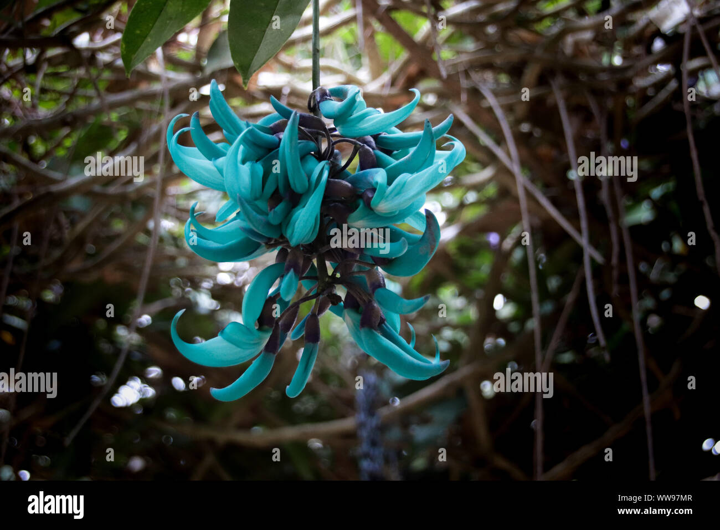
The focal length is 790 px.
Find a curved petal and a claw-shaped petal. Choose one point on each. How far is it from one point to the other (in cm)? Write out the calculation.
Curved petal: pixel (216, 348), depth ≈ 53.5 cm
Claw-shaped petal: pixel (391, 351), depth ≈ 53.9 cm
Offset in the image plane ≈ 11.8 cm
Depth offset = 53.9 − 53.5 = 0.4 cm
Straight-line distance = √(offset in the image plane² + depth offset²) = √(11.8² + 0.4²) = 11.8 cm
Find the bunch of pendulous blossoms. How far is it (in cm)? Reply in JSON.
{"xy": [304, 219], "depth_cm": 51.9}
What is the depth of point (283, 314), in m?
0.561
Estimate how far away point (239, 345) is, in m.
0.537
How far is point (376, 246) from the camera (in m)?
0.543
